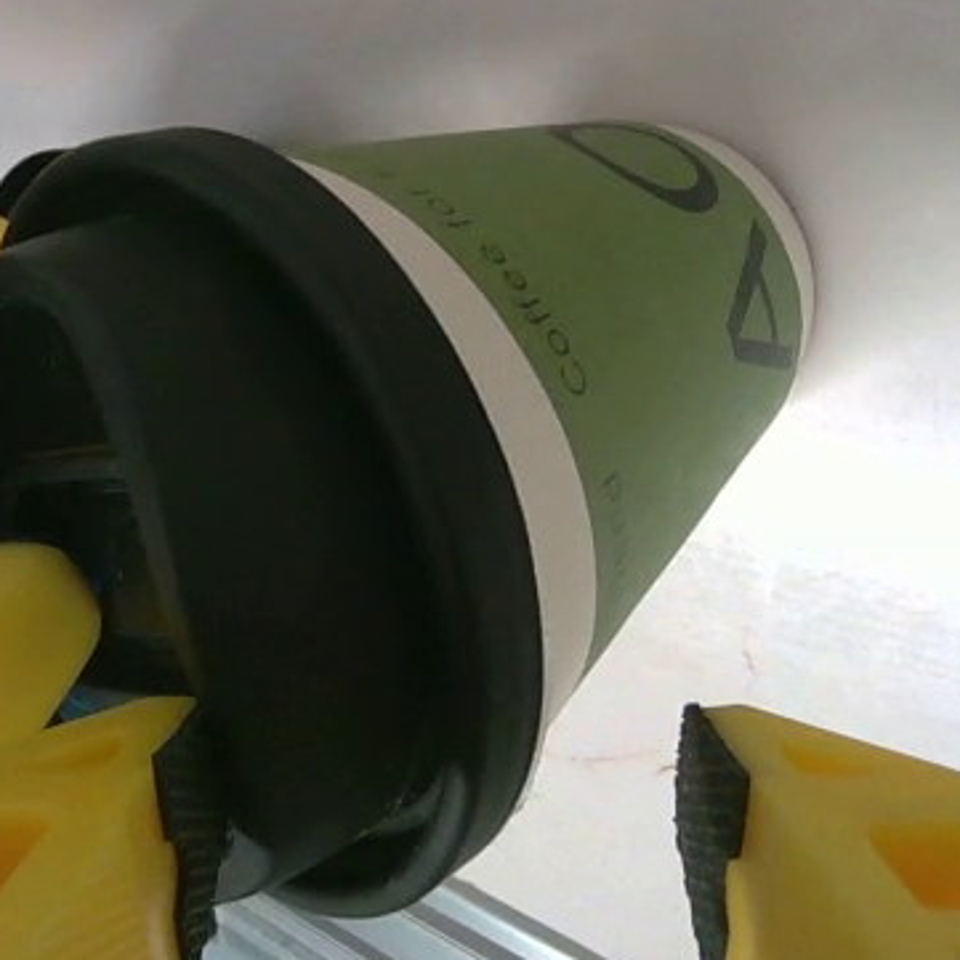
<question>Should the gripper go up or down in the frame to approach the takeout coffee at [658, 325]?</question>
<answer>up</answer>
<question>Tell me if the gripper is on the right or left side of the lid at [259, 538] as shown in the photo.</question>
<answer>right</answer>
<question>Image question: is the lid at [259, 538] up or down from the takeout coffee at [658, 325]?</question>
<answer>down</answer>
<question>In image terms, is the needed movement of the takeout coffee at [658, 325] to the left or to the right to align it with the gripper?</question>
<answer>left</answer>
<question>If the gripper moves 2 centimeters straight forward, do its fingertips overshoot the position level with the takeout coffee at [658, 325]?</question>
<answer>no</answer>
